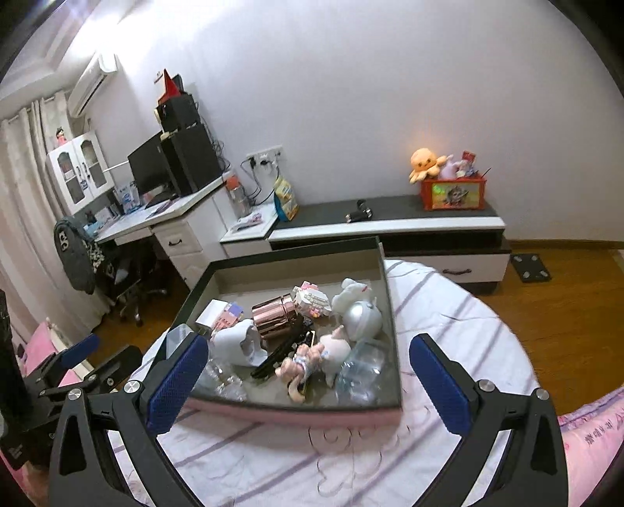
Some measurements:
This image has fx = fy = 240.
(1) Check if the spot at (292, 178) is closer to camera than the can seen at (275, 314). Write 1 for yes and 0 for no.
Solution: 0
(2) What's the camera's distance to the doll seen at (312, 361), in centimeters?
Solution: 20.6 cm.
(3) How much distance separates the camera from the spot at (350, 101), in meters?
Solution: 0.993 m.
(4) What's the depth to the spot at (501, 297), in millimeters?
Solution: 955 mm.
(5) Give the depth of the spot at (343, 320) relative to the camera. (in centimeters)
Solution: 24.6 cm.
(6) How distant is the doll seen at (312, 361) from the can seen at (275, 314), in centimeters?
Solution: 8.7 cm.
